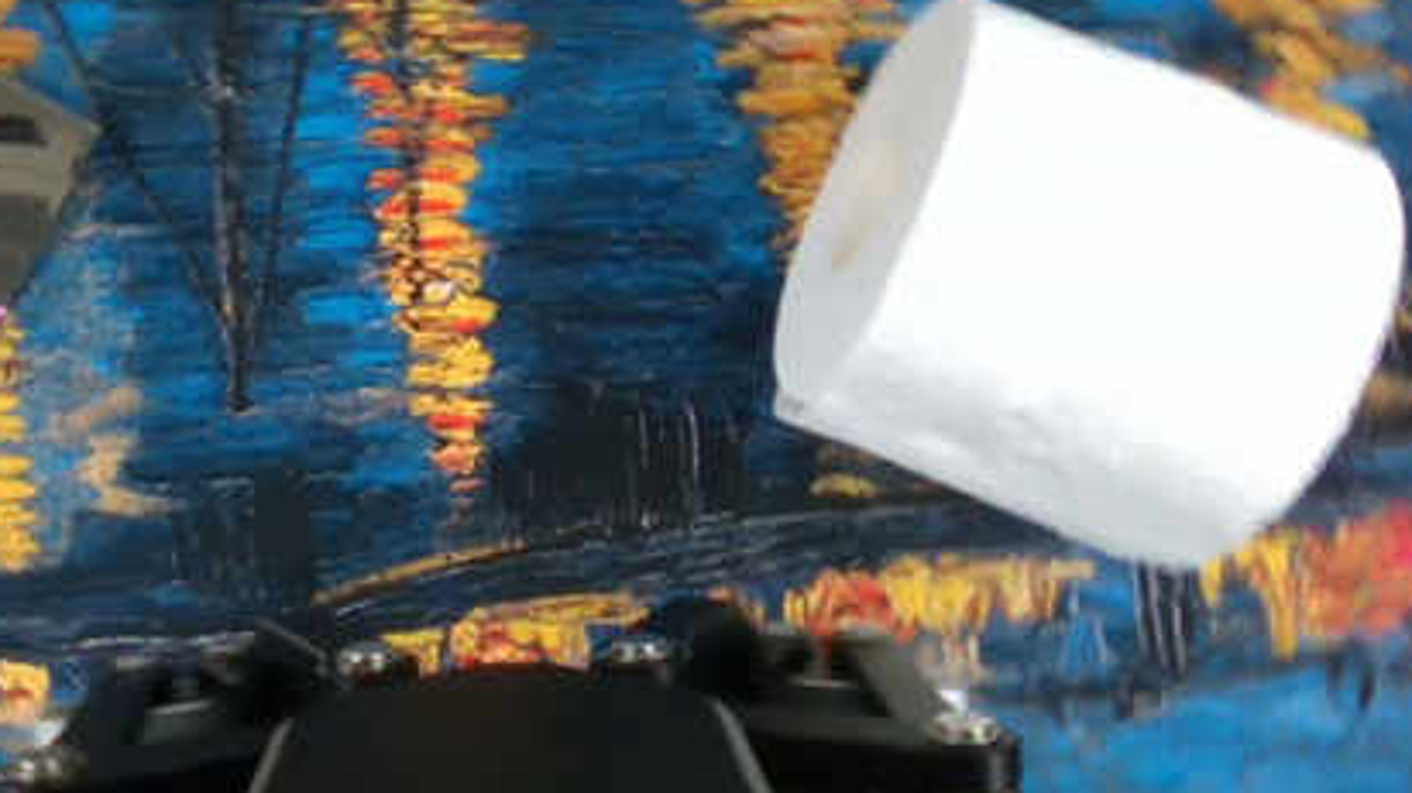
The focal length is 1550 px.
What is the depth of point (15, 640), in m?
0.454
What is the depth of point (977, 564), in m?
0.454
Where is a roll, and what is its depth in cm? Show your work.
Location: (1094, 283)
Endpoints: (1003, 506), (1180, 74)
Span in the image = √((1180 - 1003)² + (506 - 74)²) = 467 px
True span ≈ 11.2 cm
Depth = focal length × true span / span in the image = 1550 × 11.2 / 467 = 37.2 cm
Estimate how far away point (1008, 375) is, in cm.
35.1
